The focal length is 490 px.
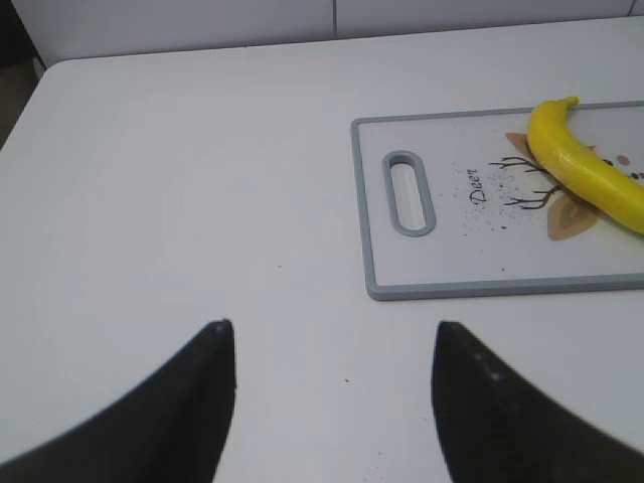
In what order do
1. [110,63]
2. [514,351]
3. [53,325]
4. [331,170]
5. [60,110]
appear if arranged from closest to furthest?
[514,351] → [53,325] → [331,170] → [60,110] → [110,63]

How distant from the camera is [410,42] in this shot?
64.3cm

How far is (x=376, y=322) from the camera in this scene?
389 mm

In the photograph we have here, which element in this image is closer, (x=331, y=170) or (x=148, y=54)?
(x=331, y=170)

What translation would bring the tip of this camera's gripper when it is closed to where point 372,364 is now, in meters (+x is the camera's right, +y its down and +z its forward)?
(0.033, 0.070, 0.246)

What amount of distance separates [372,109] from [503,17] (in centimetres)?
25.5

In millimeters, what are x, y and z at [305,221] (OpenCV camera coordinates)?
(-18, -4, 458)

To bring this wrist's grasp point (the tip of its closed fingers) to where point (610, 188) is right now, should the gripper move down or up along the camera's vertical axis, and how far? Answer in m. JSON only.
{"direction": "up", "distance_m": 0.064}

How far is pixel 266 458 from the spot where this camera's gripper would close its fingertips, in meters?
0.245

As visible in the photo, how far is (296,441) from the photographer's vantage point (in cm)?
33.5

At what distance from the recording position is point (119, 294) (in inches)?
16.46

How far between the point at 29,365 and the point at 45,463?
376mm

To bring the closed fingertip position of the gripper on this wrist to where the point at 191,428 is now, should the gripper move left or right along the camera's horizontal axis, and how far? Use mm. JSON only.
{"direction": "left", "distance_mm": 26}

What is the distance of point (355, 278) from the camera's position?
1.363 ft

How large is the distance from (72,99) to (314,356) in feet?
1.475

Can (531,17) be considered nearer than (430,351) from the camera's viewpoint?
No

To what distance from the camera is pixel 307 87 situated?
1.946 feet

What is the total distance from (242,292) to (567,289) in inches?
10.35

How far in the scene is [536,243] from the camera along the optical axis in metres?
0.423

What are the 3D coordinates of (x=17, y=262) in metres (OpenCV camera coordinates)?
(-0.275, 0.032, 0.446)

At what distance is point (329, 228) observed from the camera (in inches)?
17.76

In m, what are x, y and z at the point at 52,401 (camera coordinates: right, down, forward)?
(-0.197, 0.127, 0.361)

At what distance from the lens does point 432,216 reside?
1.465ft

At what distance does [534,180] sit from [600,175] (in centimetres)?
5.9

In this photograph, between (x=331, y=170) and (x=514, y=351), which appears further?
(x=331, y=170)

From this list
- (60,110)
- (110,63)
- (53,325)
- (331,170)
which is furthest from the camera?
(110,63)

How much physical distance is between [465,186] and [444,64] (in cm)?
21.0
